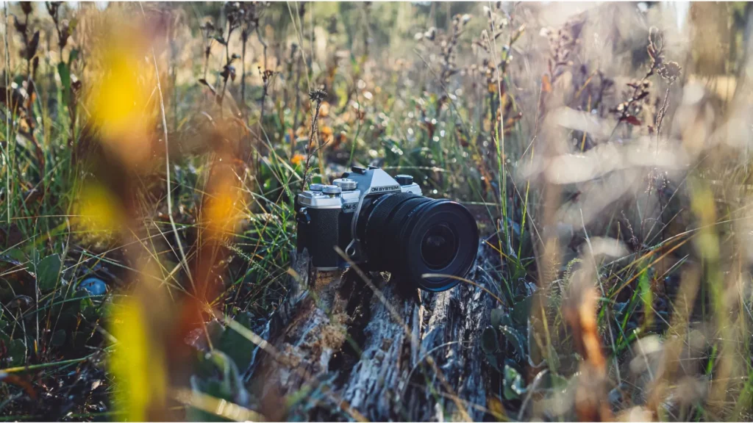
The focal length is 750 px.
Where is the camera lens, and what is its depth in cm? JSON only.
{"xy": [418, 239], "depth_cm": 56.4}
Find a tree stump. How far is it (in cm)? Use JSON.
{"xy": [375, 348], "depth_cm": 52.6}
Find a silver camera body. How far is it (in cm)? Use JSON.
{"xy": [343, 212], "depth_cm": 60.1}
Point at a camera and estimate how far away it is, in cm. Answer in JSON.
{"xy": [387, 228], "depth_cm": 57.2}
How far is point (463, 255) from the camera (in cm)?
60.3
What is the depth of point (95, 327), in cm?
57.3
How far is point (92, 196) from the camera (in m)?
0.713
